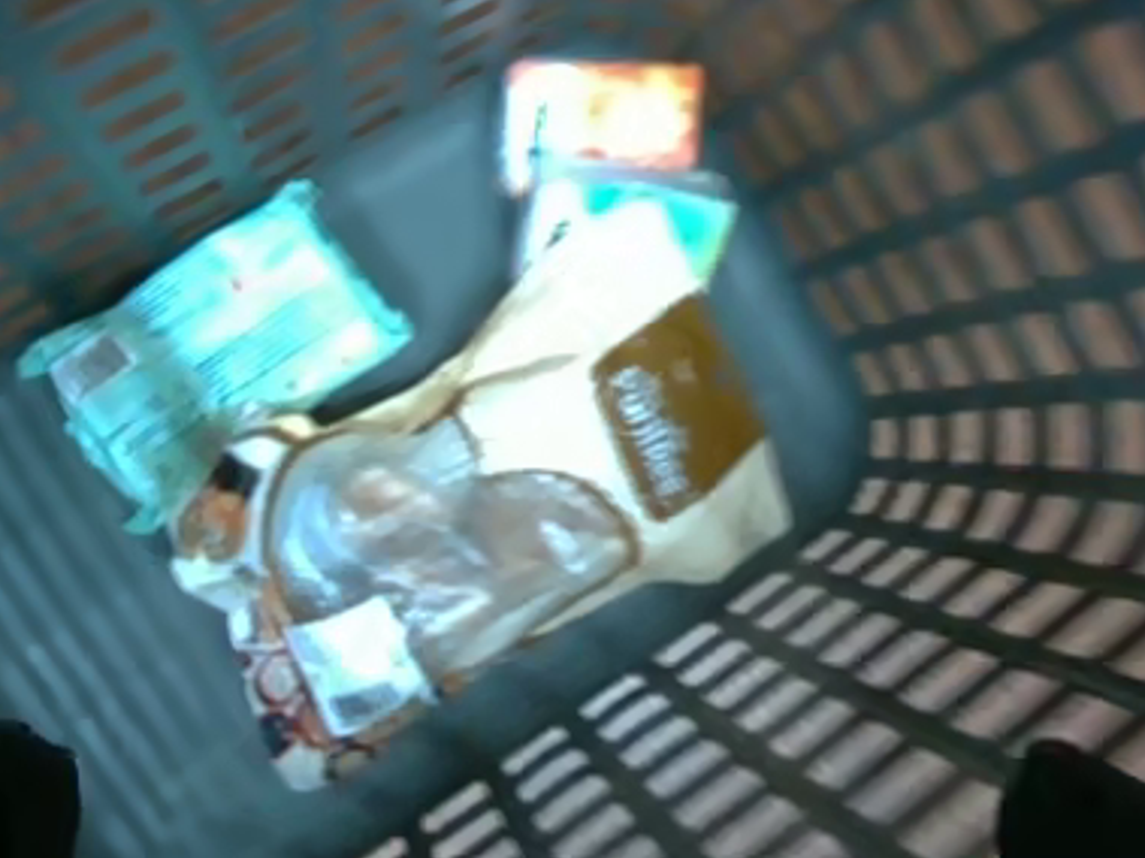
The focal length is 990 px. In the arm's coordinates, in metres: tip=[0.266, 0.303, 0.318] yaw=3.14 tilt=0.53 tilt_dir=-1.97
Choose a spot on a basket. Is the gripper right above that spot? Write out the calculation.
Basket: pixel (1098, 300)
Spot straight below the gripper: (364, 551)
Offset right in the picture ≈ 0.208 m
Offset up in the picture ≈ 0.080 m
Picture right, in the arm's axes = (cos(yaw), sin(yaw)) = (cos(3.14), sin(3.14)) = (-1.000, 0.002)
Picture up, in the arm's axes = (-sin(yaw), cos(yaw)) = (-0.002, -1.000)
Move = offset right × picture right + offset up × picture up = 0.208 × (-1.000, 0.002) + 0.080 × (-0.002, -1.000) = (-0.208, -0.080) m
New position = tip + move = (0.266, 0.303) + (-0.208, -0.080) = (0.058, 0.223) m
Length of the move = √((-0.208)² + (-0.080)²) = 0.223 m
Lined up (within 0.02 m)? 0.223 ≥ 0.02, so no
